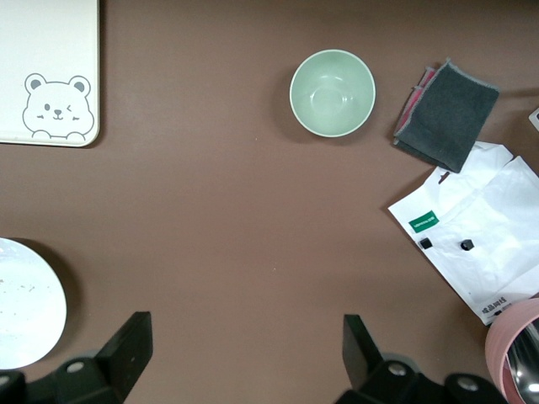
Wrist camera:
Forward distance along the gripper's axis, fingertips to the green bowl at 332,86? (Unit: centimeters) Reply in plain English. The green bowl at 332,86 lies ahead of the gripper tips, along the gripper axis, by 35.6 centimeters.
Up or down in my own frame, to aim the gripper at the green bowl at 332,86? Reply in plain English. To aim directly at the green bowl at 332,86, the end effector must shift, in its own frame, up.
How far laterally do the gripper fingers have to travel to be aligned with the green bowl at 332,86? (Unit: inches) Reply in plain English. Centering the tool tip on the green bowl at 332,86 calls for a sideways translation of 4.2 inches to the right.
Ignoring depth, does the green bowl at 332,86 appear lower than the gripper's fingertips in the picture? No.
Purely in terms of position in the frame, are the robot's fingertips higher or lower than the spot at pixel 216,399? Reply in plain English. The robot's fingertips are higher in the frame.
